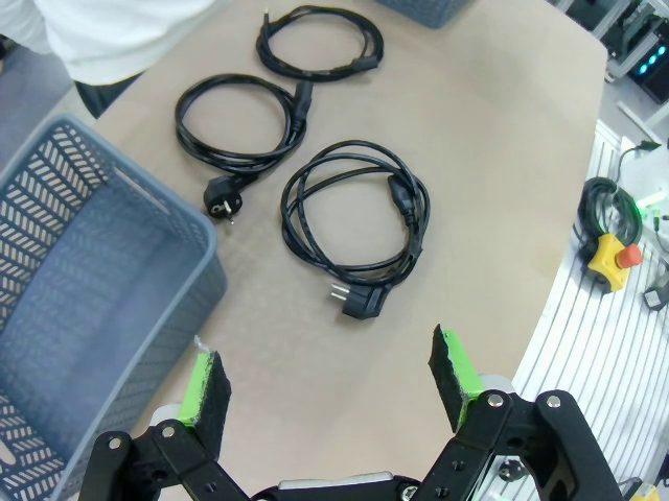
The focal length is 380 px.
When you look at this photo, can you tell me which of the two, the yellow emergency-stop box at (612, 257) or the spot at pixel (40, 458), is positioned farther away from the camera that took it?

The yellow emergency-stop box at (612, 257) lies farther out.

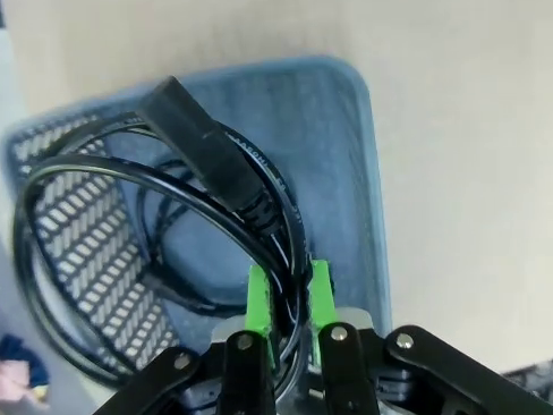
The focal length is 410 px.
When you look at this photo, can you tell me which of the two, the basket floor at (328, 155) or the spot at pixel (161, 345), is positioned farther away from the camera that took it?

The spot at pixel (161, 345) lies farther out.

